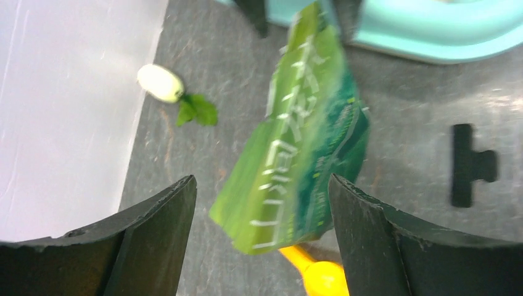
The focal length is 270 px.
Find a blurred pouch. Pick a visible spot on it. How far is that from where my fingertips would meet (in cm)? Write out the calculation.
Where the fingertips would meet: pixel (262, 182), depth ≈ 14.9 cm
Blurred pouch: pixel (302, 154), depth ≈ 25.4 cm
Forward = object depth − fingertip depth = 25.4 − 14.9 = 10.5 cm
Right of the fingertips ≈ 3.7 cm
Down from the fingertips ≈ -1.3 cm
Distance = √(forward² + right² + down²) = √(10.5² + 3.7² + (-1.3)²) = 11.2 cm
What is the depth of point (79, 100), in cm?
51.4
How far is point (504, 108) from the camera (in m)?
0.311
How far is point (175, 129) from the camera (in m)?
0.559
